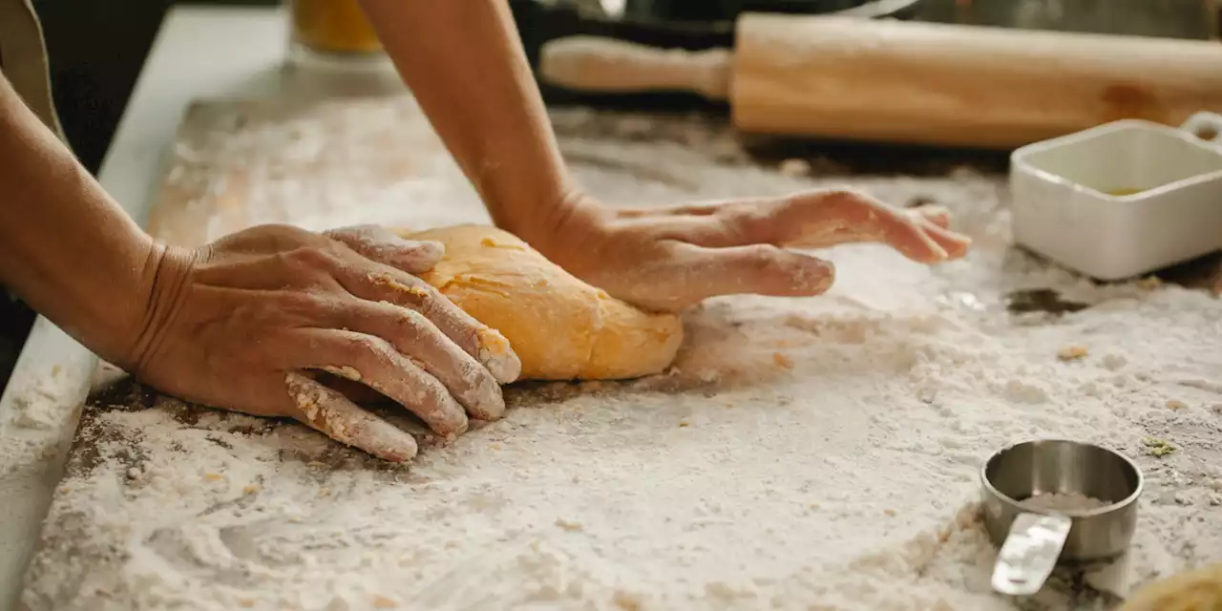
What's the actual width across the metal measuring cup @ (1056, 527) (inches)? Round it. 2 inches
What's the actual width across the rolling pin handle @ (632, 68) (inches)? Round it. 1 inch
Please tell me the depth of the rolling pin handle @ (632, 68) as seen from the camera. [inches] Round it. 41 inches
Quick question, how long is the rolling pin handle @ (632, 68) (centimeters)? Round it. 11 centimeters
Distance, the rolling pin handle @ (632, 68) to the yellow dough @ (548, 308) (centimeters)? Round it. 34 centimeters
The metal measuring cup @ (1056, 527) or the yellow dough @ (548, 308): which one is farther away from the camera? the yellow dough
